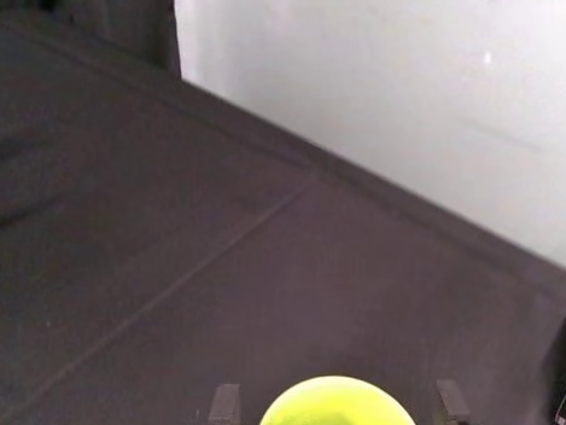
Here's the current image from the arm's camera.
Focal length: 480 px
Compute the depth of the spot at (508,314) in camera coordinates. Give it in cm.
The spot at (508,314) sits about 34.9 cm away.
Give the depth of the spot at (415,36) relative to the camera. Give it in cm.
Roughly 66.5 cm.
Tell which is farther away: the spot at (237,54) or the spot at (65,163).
I think the spot at (237,54).
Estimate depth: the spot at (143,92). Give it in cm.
Its depth is about 58.0 cm.
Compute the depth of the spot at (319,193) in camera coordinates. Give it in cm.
44.9 cm from the camera.
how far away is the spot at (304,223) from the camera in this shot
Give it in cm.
The depth is 41.7 cm.
